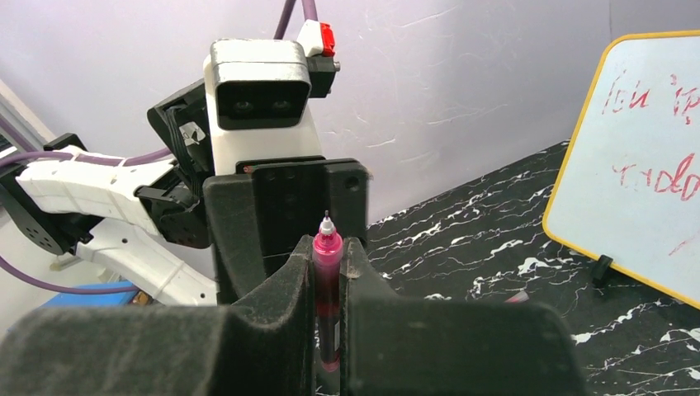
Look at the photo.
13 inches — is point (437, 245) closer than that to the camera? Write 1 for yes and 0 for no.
0
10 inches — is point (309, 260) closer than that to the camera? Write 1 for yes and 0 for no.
1
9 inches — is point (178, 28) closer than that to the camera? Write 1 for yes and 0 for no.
0
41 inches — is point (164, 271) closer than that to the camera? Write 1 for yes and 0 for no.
1
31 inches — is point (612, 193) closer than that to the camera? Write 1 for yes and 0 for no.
1
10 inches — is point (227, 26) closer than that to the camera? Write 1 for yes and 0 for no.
0
